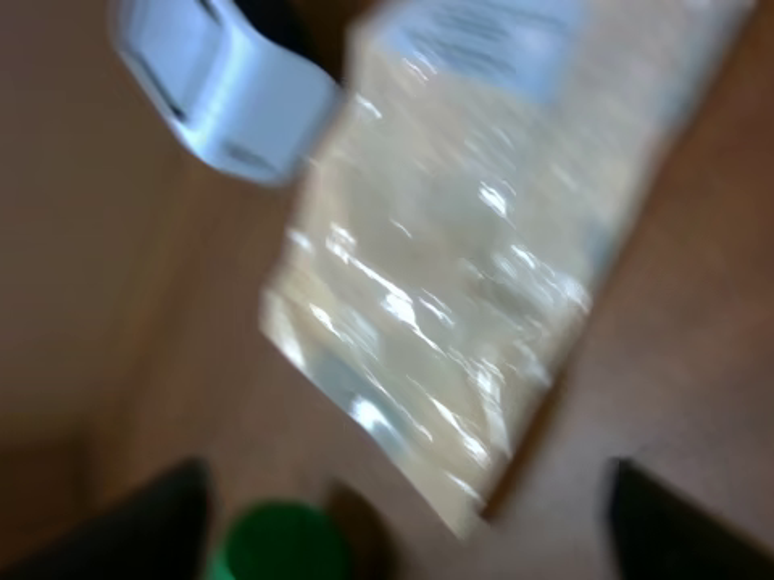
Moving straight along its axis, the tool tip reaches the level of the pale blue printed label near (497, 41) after 15.5 cm.
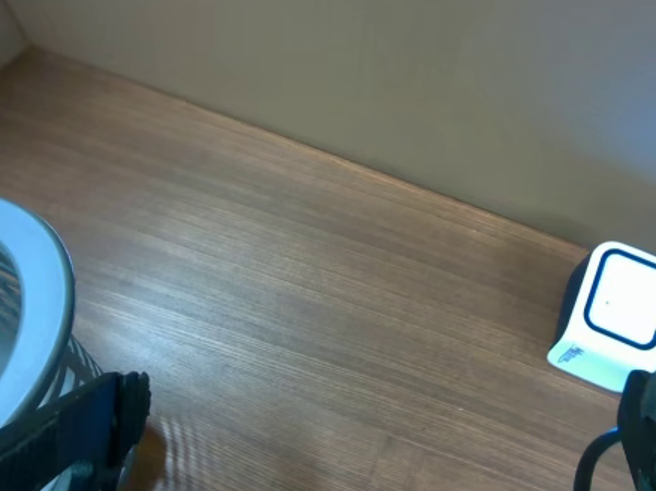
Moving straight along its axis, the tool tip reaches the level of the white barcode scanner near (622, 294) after 31.9 cm.
